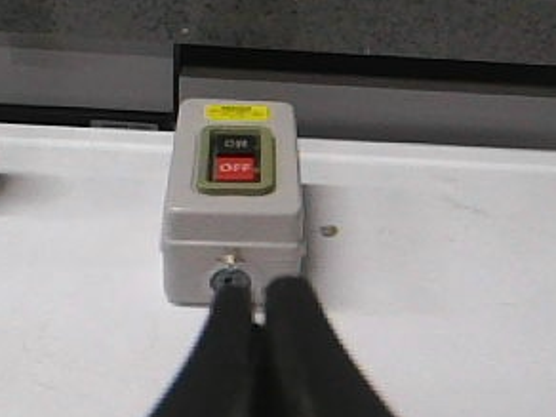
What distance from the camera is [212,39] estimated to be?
490 mm

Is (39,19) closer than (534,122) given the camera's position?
Yes

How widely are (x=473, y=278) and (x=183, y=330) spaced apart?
13.4cm

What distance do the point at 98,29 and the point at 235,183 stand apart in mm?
150

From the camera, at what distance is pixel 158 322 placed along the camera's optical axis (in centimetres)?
39.5

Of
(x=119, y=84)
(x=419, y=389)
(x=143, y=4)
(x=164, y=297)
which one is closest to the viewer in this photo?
(x=419, y=389)

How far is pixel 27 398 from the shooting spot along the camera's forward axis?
356 mm

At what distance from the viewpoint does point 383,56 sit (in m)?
0.498

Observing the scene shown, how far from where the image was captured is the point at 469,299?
0.420 meters

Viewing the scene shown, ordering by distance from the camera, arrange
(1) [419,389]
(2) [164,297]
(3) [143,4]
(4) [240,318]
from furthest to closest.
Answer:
(3) [143,4], (2) [164,297], (1) [419,389], (4) [240,318]

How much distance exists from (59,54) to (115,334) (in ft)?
0.619

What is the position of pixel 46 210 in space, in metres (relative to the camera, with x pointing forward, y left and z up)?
(0.457, 0.112, -0.001)

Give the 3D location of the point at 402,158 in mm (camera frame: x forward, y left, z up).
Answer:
(519, -69, 27)

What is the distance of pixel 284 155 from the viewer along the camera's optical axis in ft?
1.370

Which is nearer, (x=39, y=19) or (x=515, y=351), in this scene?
(x=515, y=351)

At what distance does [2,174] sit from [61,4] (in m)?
0.093

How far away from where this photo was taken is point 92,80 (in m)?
0.519

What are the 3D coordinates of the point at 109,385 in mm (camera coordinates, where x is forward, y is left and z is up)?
(364, 64, -66)

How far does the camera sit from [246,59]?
51.8cm

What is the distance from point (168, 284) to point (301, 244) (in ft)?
0.194

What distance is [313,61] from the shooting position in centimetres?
52.1

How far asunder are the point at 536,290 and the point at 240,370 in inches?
14.09
